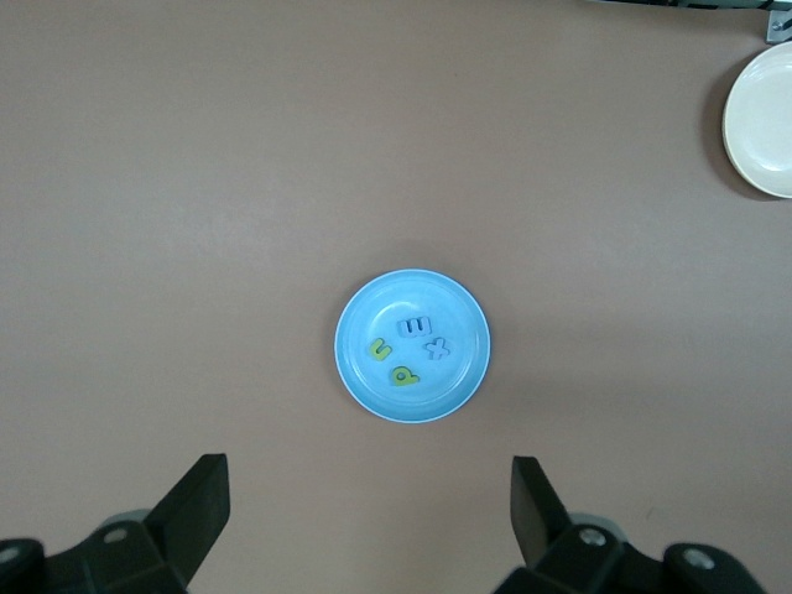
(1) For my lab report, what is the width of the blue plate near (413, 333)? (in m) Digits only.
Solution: 0.199
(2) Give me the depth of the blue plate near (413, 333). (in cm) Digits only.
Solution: 63.6
